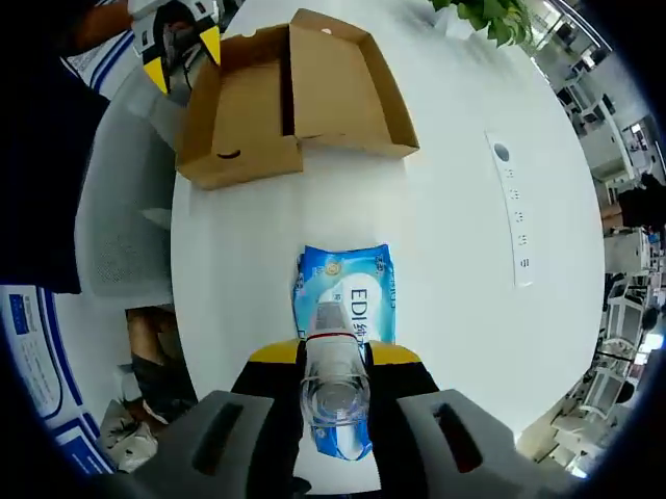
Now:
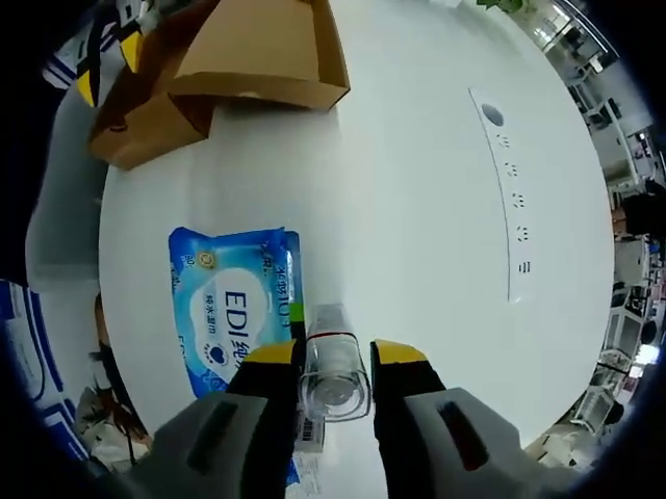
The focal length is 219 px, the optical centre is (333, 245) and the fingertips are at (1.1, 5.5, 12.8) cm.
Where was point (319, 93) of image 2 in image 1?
[397, 149]
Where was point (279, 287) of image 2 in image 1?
[391, 282]
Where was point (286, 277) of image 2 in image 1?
[394, 276]
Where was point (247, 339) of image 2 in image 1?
[366, 321]
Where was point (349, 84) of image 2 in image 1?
[418, 145]
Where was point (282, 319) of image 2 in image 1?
[392, 303]
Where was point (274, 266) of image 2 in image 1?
[386, 269]
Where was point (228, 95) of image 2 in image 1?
[340, 146]
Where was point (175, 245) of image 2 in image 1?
[308, 260]
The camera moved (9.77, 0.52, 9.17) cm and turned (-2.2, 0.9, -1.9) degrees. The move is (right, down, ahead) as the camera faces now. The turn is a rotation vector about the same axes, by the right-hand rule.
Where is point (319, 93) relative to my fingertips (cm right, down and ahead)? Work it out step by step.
Match in image 1: (397, 149)
Lens distortion: too large to triangulate
Estimated depth ≈ 15.9 cm
Right of the camera ≈ -1.2 cm
Down from the camera ≈ -13.5 cm
From the fingertips = (right, down, depth) − fingertips = (-1.2, -13.5, 15.9) − (1.1, 5.5, 12.8) = (-2.3, -19.0, 3.1) cm
If I closed now, would that point be between the fingertips? no
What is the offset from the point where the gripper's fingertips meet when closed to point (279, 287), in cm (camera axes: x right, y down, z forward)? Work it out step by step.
Match in image 1: (391, 282)
Lens distortion: small
With the camera's turn undone = (391, 282) rotated by (2.2, -0.9, 1.9) degrees = (386, 275)
Parallax in x = 386 − 279 = 107 px
Pixels from centre = 386 − 333 = 53 px
Depth = (focal length × move right − pixels from centre × move ahead) ÷ parallax = (219 × 9.77 − 53 × 9.17) ÷ 107 = (2139.63 − 486.01) ÷ 107 = 1653.62 ÷ 107 = 15.5 cm
Right of the camera ≈ -4.0 cm
Down from the camera ≈ 3.0 cm
From the fingertips = (right, down, depth) − fingertips = (-4.0, 3.0, 15.5) − (1.1, 5.5, 12.8) = (-5.1, -2.5, 2.7) cm
If I closed now, would that point be between the fingertips? no
